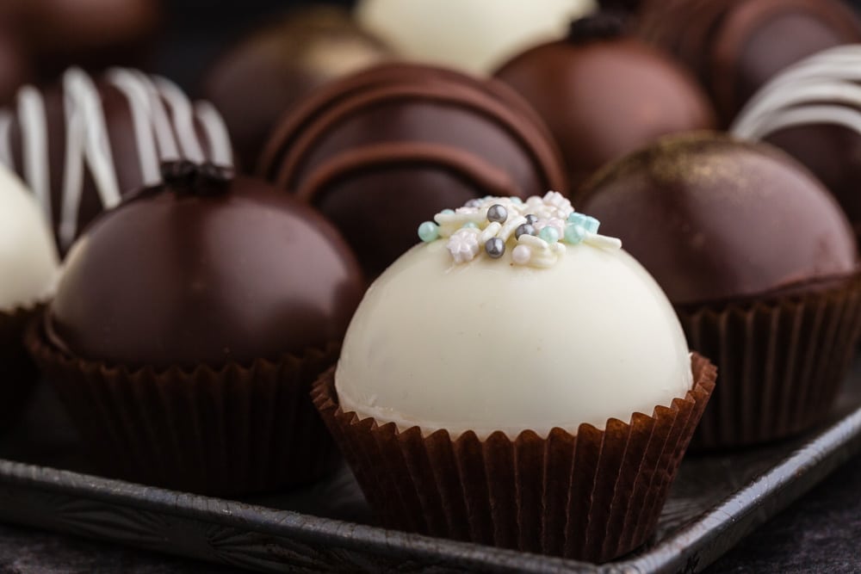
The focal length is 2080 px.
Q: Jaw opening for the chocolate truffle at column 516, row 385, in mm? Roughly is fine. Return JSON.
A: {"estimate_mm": 34}
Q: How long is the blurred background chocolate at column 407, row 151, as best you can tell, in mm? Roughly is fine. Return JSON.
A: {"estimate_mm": 35}
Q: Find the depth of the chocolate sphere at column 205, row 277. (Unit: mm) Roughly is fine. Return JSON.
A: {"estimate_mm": 218}
